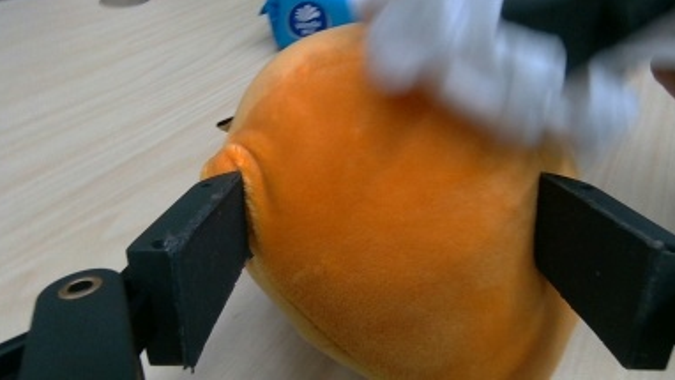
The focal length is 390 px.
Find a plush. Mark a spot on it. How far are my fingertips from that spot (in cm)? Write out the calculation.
Where the fingertips would meet: pixel (387, 193), depth ≈ 11.4 cm
Plush: pixel (393, 193), depth ≈ 8.3 cm
Ahead = object depth - fingertip depth = 8.3 - 11.4 = -3.1 cm
Right of the fingertips ≈ -0.1 cm
Down from the fingertips ≈ -0.2 cm
Total distance = √(ahead² + right² + down²) = √((-3.1)² + (-0.1)² + (-0.2)²) = 3.1 cm
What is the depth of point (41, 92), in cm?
26.7
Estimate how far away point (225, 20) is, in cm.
36.9
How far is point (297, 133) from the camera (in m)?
0.088
